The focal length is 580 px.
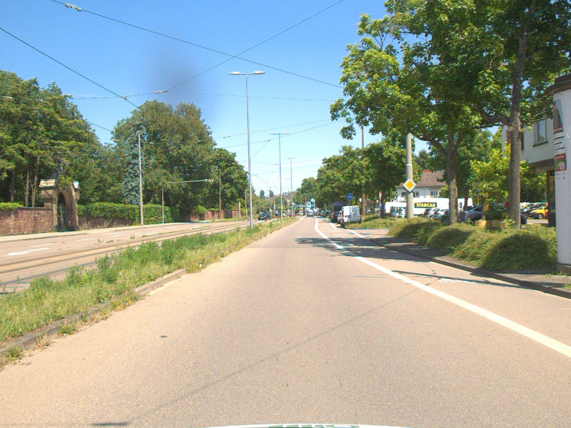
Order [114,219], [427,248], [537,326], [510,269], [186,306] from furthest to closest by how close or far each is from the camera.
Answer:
[114,219]
[427,248]
[510,269]
[186,306]
[537,326]

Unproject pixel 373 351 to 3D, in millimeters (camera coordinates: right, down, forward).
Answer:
(962, 1437, 6331)

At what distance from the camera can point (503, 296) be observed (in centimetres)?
1033

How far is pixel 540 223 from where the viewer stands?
15.0 m

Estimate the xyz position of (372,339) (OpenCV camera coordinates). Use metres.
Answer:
(1.05, 1.45, 7.00)

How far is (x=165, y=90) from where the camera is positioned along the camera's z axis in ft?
69.2

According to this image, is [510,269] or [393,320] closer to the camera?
[393,320]

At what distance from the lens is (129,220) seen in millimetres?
66632

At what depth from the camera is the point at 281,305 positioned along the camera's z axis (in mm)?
9449

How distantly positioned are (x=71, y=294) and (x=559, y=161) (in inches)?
399

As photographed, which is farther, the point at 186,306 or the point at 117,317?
the point at 186,306

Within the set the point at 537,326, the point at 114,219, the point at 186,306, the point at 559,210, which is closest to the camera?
the point at 537,326

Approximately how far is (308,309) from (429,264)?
8.09 meters

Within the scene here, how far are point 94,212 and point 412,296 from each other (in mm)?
49393

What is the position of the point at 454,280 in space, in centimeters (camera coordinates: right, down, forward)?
(372, 139, 1270)

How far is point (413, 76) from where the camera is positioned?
1786 centimetres

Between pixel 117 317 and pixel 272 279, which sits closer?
pixel 117 317

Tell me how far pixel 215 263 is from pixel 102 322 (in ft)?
28.9

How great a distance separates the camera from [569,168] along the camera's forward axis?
478 inches

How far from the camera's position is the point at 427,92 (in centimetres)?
2116

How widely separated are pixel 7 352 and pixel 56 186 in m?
44.3

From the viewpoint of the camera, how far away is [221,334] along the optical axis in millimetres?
7218

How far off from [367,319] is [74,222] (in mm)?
47121
